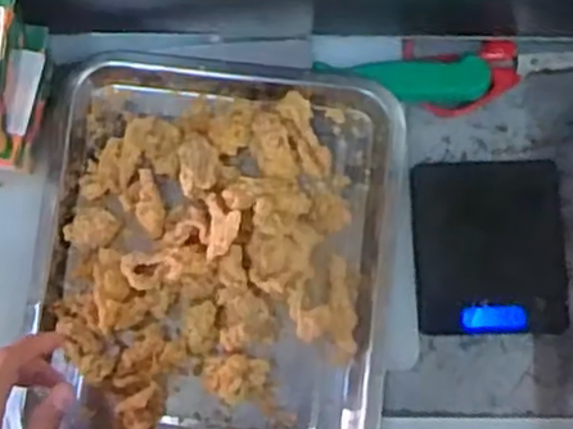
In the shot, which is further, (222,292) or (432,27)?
(432,27)

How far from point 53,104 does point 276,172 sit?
175mm

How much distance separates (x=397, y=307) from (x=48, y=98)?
0.979ft

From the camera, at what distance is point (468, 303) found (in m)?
0.609

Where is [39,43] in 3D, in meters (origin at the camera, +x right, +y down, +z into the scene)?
(-0.172, -0.119, 0.568)

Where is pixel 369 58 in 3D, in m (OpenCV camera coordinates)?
(0.063, -0.119, 0.645)

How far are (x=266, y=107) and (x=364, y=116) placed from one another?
7.3 centimetres

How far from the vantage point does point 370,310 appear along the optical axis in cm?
59.7

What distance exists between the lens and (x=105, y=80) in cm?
61.4

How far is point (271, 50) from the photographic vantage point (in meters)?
0.640

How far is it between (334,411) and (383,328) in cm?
6.8

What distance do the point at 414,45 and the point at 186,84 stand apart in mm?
177

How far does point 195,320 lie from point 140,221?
3.18 inches

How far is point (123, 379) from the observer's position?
0.577 meters

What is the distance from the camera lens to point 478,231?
0.615 metres

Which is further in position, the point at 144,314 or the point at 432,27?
the point at 432,27

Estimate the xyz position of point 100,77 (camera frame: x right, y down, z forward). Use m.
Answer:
(-0.138, -0.102, 0.612)

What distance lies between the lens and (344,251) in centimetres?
61.1

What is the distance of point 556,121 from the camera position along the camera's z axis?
642 millimetres

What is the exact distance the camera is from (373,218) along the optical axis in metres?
0.612

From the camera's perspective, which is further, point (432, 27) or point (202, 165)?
point (432, 27)
